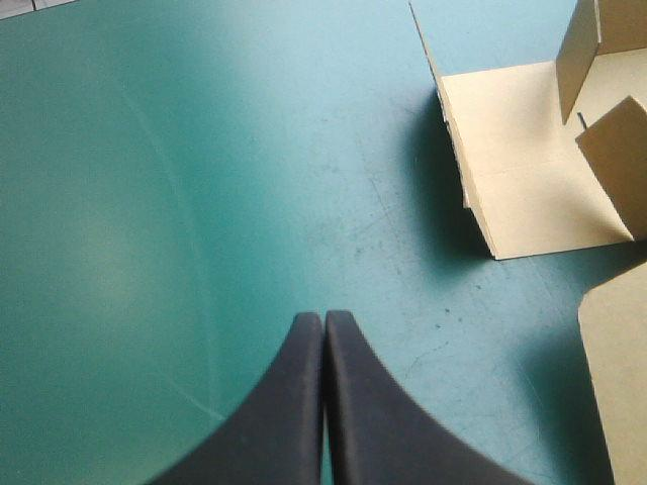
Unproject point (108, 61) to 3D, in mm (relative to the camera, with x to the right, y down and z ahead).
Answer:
(-196, -146, 468)

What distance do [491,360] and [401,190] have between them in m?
0.139

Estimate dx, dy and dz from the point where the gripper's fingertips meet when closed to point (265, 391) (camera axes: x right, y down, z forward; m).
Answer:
(-0.010, -0.003, -0.038)

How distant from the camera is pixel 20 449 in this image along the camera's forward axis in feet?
1.077

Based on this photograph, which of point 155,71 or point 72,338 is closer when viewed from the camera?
point 72,338

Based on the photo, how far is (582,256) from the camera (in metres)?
0.360

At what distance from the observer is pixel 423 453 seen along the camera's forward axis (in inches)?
2.52

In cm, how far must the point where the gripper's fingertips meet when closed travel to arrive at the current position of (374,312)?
23.7

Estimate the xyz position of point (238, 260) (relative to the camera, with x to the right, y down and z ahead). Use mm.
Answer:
(-61, 32, 375)

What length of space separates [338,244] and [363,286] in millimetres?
38

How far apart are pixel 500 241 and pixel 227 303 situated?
20.3 centimetres

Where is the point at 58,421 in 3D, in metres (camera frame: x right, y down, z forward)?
(-0.173, 0.135, 0.334)

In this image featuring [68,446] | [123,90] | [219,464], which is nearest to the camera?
[219,464]

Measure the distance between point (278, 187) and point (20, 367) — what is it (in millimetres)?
222

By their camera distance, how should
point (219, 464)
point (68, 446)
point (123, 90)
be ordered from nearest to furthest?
point (219, 464) → point (68, 446) → point (123, 90)

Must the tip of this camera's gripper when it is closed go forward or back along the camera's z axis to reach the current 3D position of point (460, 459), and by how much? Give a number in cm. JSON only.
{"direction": "back", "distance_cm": 5.7}

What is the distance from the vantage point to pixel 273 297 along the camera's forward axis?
36.1 cm

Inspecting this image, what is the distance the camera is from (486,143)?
403mm

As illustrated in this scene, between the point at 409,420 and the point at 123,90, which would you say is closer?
the point at 409,420

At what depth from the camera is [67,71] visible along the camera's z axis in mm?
466

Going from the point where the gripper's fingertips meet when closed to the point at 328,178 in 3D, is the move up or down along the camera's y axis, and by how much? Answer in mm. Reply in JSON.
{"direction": "up", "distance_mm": 63}

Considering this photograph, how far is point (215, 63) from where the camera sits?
460mm

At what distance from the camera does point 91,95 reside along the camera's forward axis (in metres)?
0.452

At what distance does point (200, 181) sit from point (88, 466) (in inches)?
8.36

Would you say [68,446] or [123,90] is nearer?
[68,446]

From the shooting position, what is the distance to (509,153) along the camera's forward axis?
1.306ft

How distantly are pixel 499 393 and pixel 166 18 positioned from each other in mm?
437
